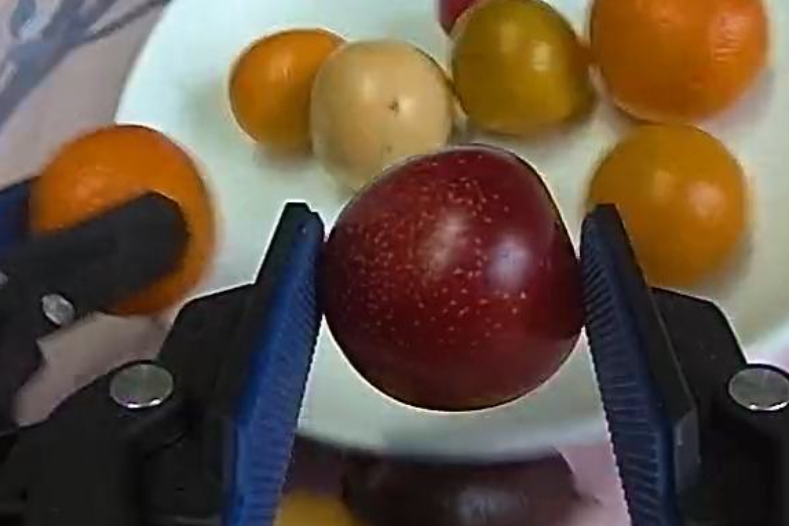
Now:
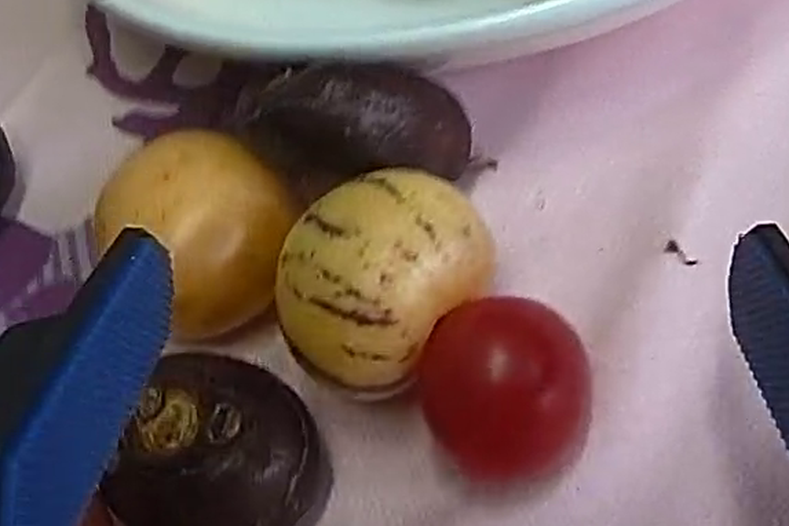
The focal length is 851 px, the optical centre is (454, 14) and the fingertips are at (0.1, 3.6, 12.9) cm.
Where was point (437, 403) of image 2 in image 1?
out of view
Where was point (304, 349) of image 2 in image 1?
out of view
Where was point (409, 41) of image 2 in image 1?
[493, 448]
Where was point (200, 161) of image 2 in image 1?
out of view
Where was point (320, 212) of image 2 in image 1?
out of view
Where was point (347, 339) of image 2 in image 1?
out of view
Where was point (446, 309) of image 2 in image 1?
out of view
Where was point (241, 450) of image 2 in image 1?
out of view
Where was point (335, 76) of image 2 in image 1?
[428, 473]
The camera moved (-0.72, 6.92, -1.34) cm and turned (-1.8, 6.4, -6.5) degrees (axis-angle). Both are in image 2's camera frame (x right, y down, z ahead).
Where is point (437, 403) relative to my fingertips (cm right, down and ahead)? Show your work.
In image 1: out of view, so can't triangulate
Estimated depth ~ 12.2 cm
Right of the camera ~ -0.3 cm
Down from the camera ~ 6.0 cm
From the fingertips = (right, down, depth) - fingertips = (-0.3, 6.0, 12.2) - (0.1, 3.6, 12.9) = (-0.4, 2.4, -0.7) cm
If I closed now, would that point be between the fingertips? no
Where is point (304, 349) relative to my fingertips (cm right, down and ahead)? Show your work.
In image 1: out of view, so can't triangulate
Estimated depth ~ 12.9 cm
Right of the camera ~ -2.4 cm
Down from the camera ~ 5.4 cm
From the fingertips = (right, down, depth) - fingertips = (-2.4, 5.4, 12.9) - (0.1, 3.6, 12.9) = (-2.5, 1.8, 0.0) cm
If I closed now, would that point be between the fingertips? maybe
